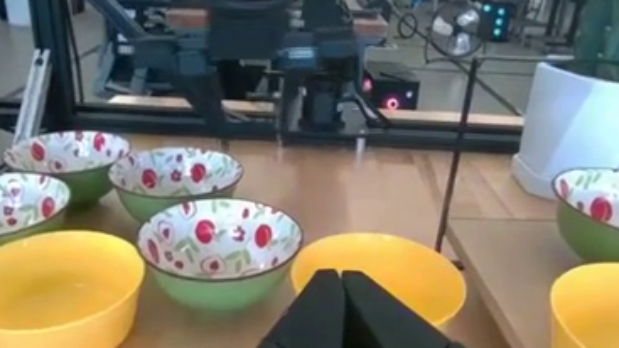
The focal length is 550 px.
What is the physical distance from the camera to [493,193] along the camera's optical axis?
24.98 inches

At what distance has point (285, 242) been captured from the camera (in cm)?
42.7

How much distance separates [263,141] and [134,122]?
7.15 inches

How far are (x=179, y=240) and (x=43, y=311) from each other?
114 mm

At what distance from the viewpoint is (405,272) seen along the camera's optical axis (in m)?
0.421

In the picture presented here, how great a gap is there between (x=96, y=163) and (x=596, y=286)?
1.551ft

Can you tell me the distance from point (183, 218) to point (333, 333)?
38.2cm

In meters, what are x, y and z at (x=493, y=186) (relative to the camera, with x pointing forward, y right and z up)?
(0.648, 0.215, -0.016)

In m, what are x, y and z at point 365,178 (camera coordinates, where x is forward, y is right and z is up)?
(0.661, 0.066, -0.006)

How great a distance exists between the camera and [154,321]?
15.39 inches

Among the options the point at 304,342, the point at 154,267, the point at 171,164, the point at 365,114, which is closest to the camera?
the point at 304,342

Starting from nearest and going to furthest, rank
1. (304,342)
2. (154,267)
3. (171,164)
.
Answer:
(304,342) → (154,267) → (171,164)

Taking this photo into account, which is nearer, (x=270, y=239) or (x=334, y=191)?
(x=270, y=239)

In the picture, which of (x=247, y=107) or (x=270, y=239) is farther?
(x=247, y=107)

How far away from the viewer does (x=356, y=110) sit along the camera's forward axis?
758 millimetres

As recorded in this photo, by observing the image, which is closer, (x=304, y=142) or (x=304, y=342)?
(x=304, y=342)

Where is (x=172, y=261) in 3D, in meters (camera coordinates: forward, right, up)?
(0.421, -0.109, -0.069)

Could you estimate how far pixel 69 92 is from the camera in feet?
2.406

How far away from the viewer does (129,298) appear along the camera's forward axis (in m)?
0.346

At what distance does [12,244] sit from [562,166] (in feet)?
1.800

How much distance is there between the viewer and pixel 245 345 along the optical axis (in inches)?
14.79

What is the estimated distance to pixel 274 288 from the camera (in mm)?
393

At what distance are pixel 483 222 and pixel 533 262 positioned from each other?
0.063 meters
